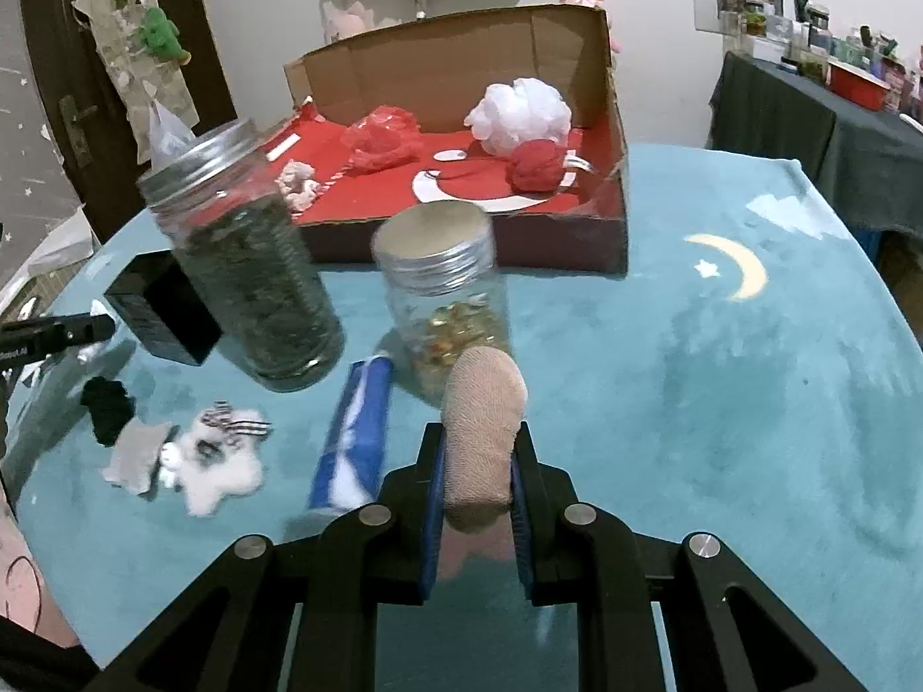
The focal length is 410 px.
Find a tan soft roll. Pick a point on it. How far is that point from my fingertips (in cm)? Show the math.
Where the fingertips would meet: at (476, 443), depth ≈ 12.9 cm
Tan soft roll: at (482, 426), depth ≈ 10.1 cm
Forward = object depth - fingertip depth = 10.1 - 12.9 = -2.8 cm
Right of the fingertips ≈ 0.1 cm
Down from the fingertips ≈ -1.3 cm
Total distance = sqrt(forward^2 + right^2 + down^2) = sqrt((-2.8)^2 + 0.1^2 + (-1.3)^2) = 3.1 cm
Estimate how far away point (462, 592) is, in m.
0.116
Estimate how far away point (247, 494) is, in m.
0.152
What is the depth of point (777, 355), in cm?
15.9
